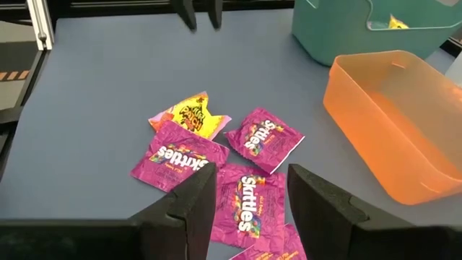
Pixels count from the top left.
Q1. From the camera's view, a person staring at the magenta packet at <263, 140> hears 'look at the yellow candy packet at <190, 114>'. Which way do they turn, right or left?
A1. Left.

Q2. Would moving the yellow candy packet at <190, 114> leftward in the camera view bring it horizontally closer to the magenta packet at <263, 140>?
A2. No.

